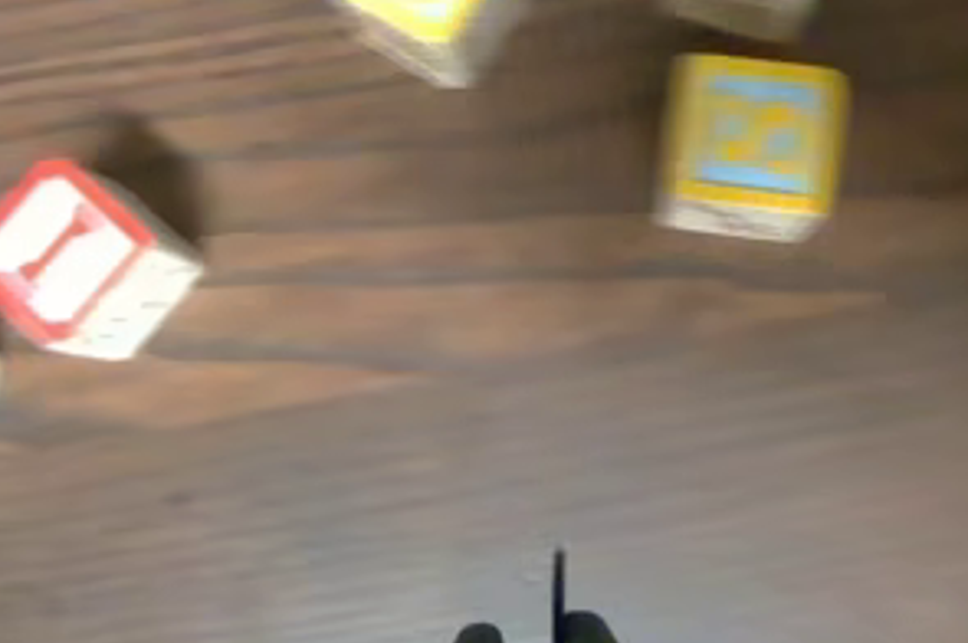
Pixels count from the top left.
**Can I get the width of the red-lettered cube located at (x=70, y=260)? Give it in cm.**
It measures about 4 centimetres.

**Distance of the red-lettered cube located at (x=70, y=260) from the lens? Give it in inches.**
I'd estimate 8 inches.

